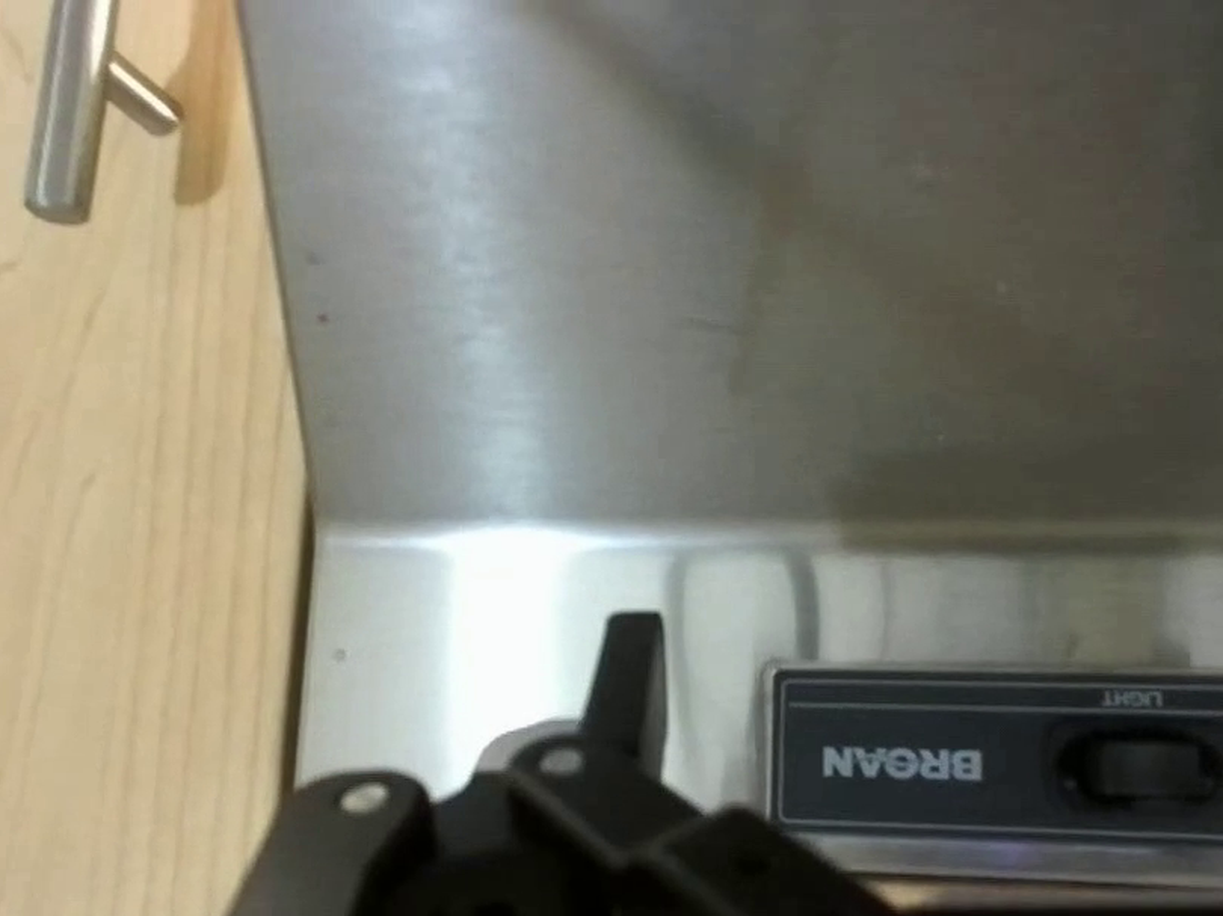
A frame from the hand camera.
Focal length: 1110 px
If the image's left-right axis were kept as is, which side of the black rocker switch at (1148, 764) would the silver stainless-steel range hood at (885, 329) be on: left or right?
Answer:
Left
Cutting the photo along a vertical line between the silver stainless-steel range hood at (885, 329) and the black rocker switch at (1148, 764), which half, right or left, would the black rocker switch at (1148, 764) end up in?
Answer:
Right
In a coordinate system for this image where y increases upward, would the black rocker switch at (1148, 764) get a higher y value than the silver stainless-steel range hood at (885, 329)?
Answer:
No
